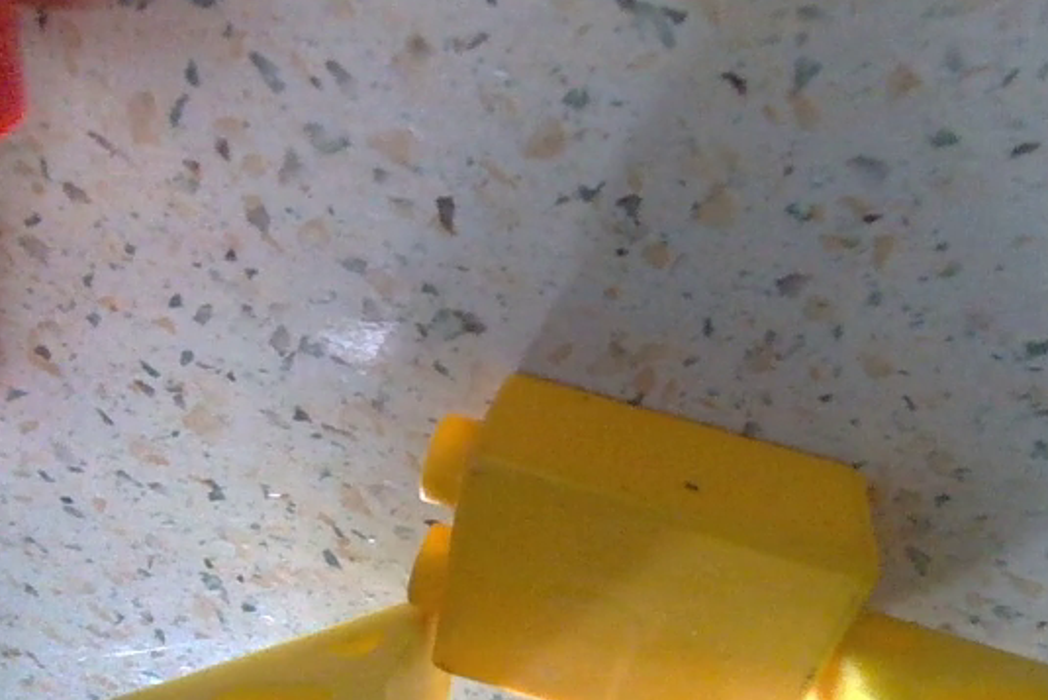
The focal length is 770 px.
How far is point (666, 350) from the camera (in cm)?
7.7
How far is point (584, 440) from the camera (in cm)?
7.5
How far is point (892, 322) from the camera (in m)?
0.07
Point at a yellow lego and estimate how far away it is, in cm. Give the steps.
Pixel: (657, 573)
Edges: (455, 517), (846, 627)
Apparent size = sqrt((846 - 455)^2 + (627 - 517)^2) = 406 px
Real size: about 3.9 cm
Depth = focal length * real size / apparent size = 770 * 3.9 / 406 = 7.4 cm
